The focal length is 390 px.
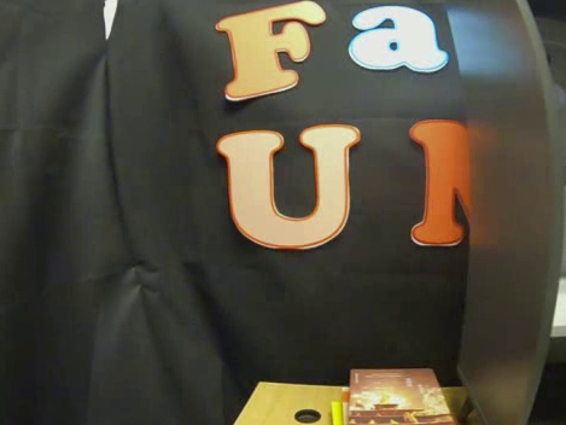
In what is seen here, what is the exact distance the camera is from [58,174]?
2.546 feet

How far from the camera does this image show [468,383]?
0.596m

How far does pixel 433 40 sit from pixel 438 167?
40.4 cm

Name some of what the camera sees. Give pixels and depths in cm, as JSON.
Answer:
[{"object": "cabinet", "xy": [550, 199], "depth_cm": 34.7}]

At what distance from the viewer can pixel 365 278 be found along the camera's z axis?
888 mm

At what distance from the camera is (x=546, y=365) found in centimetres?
57.6

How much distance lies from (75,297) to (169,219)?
1.109 ft

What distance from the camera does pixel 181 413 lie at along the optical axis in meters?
0.948

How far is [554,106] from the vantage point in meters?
0.340

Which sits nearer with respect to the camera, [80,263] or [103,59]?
[80,263]

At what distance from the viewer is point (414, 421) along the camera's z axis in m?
0.497

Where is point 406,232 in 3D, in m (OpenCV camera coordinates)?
(0.286, 0.046, 0.864)

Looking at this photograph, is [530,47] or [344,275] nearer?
[530,47]

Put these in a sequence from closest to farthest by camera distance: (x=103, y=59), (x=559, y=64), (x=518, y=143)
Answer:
(x=518, y=143) < (x=559, y=64) < (x=103, y=59)

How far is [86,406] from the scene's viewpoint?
2.384 ft

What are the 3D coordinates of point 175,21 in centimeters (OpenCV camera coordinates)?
(-31.0, -66.7, 99.8)

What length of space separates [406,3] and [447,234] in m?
0.736

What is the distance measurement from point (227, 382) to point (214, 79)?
3.202 ft
